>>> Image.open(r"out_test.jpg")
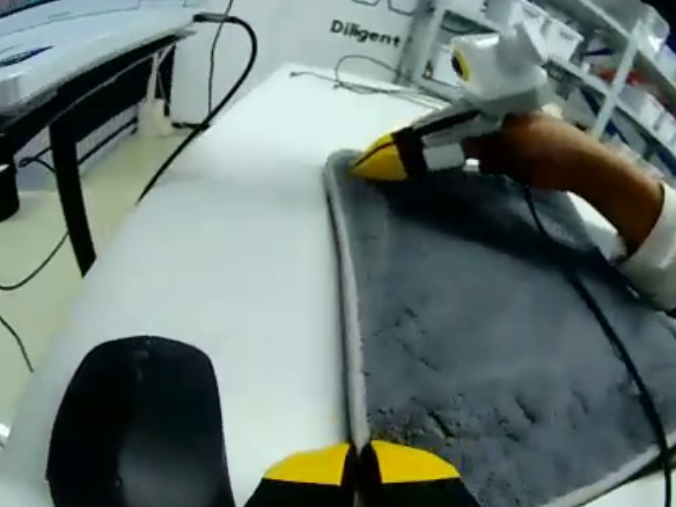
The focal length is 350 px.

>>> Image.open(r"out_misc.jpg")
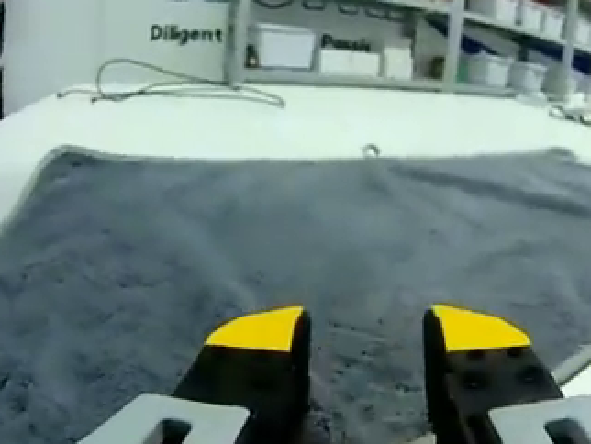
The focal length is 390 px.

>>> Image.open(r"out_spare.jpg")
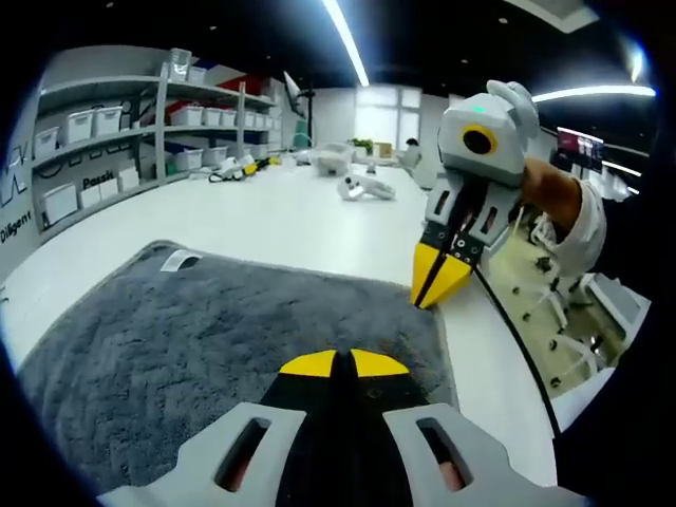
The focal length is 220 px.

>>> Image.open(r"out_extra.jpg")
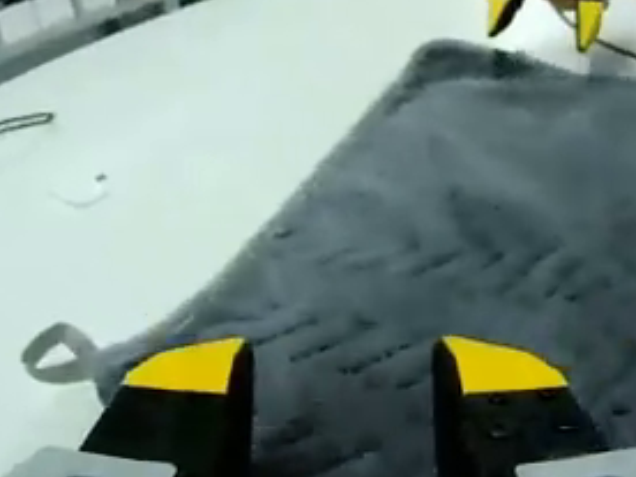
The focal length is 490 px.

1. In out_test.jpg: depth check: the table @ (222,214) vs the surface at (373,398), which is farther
The table @ (222,214)
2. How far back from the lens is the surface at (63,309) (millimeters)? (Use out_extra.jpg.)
220 mm
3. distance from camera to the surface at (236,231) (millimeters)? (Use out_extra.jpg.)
258 mm
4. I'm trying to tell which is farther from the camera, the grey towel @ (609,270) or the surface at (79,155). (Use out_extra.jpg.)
The surface at (79,155)
